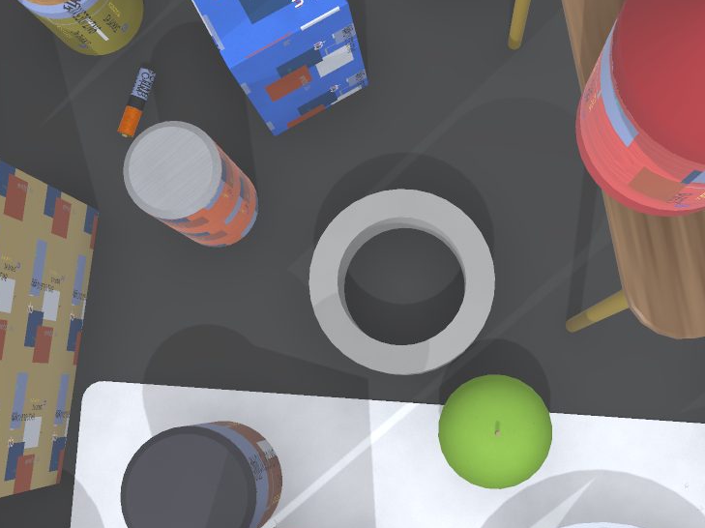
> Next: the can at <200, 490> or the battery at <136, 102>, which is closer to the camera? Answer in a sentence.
The can is closest.
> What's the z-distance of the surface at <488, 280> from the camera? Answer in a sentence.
Its depth is about 69.9 cm.
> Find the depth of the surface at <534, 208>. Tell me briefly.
Depth: 75.0 cm.
